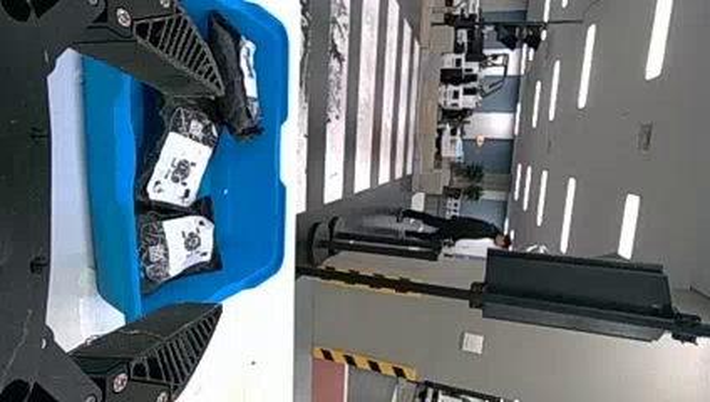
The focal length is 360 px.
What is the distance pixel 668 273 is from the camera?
3.01 meters

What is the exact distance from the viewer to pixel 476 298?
162.0cm

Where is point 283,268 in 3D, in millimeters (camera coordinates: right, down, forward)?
(-130, 126, 657)

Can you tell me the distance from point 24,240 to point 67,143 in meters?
0.26

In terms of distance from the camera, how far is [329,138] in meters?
2.79

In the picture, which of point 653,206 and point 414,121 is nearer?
point 653,206

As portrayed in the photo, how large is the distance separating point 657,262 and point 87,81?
4.19m

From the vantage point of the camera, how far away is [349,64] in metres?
3.05

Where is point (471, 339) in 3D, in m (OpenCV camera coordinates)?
(0.774, 0.933, 2.409)

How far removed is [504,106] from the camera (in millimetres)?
9830

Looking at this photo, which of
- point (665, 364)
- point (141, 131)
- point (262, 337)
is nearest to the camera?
point (141, 131)

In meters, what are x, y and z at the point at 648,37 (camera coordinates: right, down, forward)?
(3.086, -1.707, 3.774)

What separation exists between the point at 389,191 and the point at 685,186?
3.04 meters

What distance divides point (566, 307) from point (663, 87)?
3.12 metres

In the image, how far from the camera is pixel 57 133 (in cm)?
28.3

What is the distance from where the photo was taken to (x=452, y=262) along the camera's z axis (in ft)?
9.84

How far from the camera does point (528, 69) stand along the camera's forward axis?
9.08 metres

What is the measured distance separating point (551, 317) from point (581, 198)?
177.04 inches

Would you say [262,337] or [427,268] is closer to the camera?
[262,337]

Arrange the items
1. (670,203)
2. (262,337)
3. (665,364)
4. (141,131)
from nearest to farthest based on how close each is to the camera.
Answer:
(141,131) < (262,337) < (665,364) < (670,203)

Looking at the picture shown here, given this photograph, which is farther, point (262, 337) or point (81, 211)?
point (262, 337)

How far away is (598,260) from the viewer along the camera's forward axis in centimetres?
159.3

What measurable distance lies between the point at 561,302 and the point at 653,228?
2.59 m
